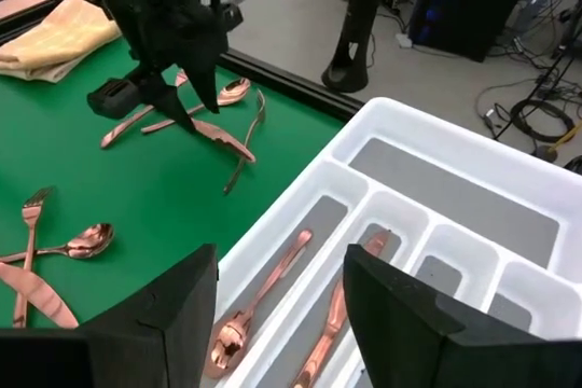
If the copper spoon at (230, 330) were turned to face the knife at (28, 285), would it be facing to the left or right in the photo?
1. left
2. right
1.
If a line-scan sensor read this frame column by column starting from the left edge, which would it capture first, the knife at (28, 285) or the copper spoon at (230, 330)?
1. the knife
2. the copper spoon
1.
If a grasp were aimed at the exact centre of this view, on which side of the fork at (31, 210) would the gripper close, left or right?
1. left
2. right
2.
